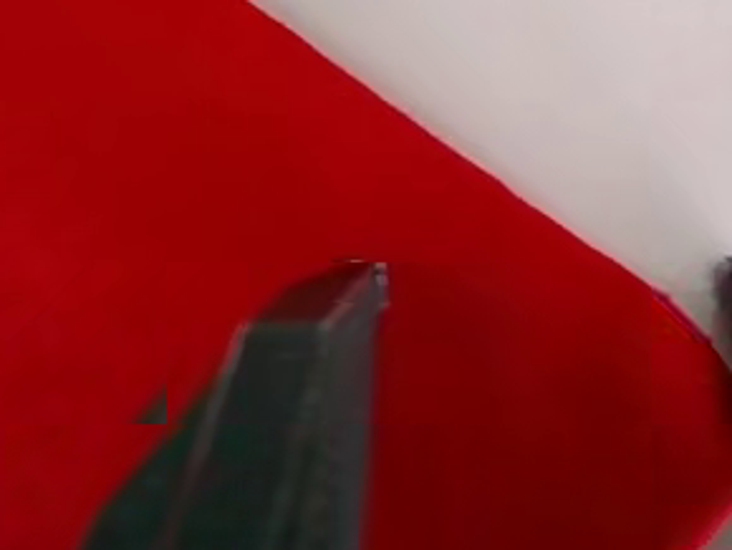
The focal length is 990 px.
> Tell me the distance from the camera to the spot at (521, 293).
0.095 meters.
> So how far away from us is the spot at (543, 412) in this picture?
0.091 meters.
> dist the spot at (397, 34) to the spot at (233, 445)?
0.058 meters.
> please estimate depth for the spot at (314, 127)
0.105 meters.
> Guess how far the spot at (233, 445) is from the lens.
0.067 meters.
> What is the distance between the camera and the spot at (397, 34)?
0.109 meters.
